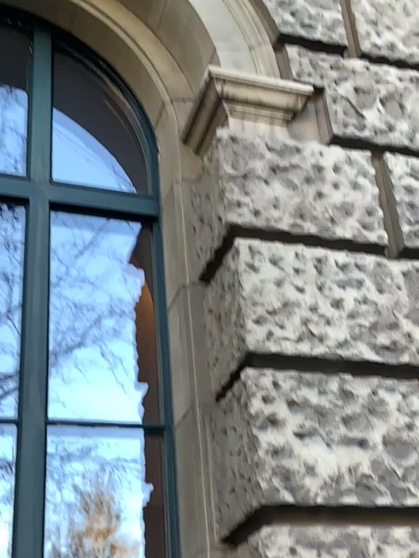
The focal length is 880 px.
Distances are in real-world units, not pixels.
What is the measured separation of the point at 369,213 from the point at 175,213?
757 mm

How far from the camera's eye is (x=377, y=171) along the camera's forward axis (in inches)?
137

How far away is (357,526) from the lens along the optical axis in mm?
2590

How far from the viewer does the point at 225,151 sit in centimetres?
337

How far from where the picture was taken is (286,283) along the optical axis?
300 cm

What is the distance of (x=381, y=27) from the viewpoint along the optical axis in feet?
13.1

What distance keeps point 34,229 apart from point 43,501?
3.67 feet

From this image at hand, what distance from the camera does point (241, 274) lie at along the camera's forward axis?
2.99m

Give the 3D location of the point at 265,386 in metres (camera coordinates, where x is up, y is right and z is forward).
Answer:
(-0.34, 0.18, 2.74)

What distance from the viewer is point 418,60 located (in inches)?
155

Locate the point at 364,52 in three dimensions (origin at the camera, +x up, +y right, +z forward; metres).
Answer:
(0.99, 0.68, 3.87)

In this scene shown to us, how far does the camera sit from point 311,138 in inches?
137

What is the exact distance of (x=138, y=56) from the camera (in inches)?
156

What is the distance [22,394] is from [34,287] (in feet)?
1.47

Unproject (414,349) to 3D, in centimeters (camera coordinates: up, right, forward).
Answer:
(-24, 71, 302)
